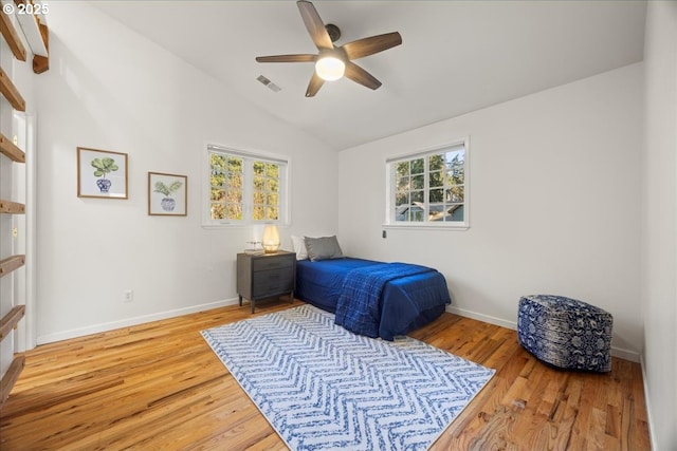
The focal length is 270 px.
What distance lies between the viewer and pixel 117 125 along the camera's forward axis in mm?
2887

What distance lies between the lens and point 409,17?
229cm

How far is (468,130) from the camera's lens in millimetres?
3295

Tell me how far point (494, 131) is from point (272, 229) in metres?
2.98

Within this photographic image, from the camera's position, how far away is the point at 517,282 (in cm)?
291

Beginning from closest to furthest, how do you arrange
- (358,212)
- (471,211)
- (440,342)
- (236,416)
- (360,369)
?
1. (236,416)
2. (360,369)
3. (440,342)
4. (471,211)
5. (358,212)

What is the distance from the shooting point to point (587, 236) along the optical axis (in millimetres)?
2512

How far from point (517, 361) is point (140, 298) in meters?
3.76

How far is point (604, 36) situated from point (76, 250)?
4.96m

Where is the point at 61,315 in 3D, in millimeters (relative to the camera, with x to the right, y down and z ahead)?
(-2635, 857, 2613)

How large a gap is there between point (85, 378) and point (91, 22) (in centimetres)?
329

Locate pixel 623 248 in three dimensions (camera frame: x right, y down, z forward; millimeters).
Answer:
(2450, 200, 2357)

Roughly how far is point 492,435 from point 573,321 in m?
1.21

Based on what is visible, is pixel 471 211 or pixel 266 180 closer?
pixel 471 211

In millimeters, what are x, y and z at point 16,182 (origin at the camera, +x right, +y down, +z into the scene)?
(-2700, -363, 2299)

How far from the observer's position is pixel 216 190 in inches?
144

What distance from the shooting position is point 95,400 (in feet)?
5.81

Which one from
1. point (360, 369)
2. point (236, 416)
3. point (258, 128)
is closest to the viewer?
point (236, 416)

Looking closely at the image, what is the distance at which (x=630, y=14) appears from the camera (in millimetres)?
1945

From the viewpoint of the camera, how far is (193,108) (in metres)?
3.37

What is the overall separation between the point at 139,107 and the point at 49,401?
9.03 feet

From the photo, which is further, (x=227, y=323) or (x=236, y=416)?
(x=227, y=323)
